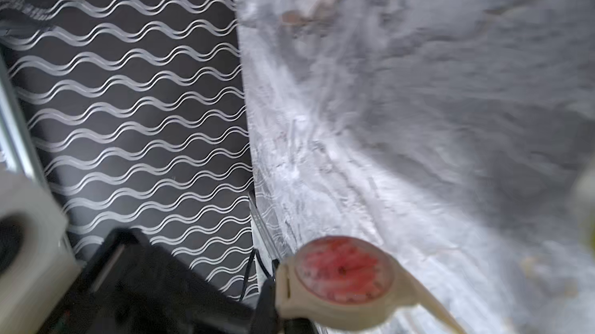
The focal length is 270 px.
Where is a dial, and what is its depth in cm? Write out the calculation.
Location: (344, 270)
Endpoints: (295, 270), (393, 270)
Apparent size = 393 − 295 = 98 px
Physical size ≈ 2.8 cm
Depth = focal length × physical size ÷ apparent size = 270 × 2.8 ÷ 98 = 7.7 cm
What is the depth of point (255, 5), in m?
0.36
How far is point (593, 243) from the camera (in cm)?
7.9
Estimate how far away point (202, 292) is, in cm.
11.6
